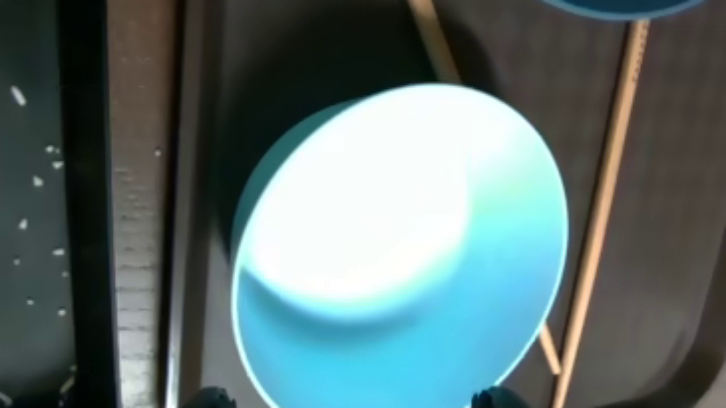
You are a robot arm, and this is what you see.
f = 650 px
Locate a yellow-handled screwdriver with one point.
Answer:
Not in the image
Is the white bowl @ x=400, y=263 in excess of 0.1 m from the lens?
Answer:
Yes
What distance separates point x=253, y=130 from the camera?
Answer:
0.217 m
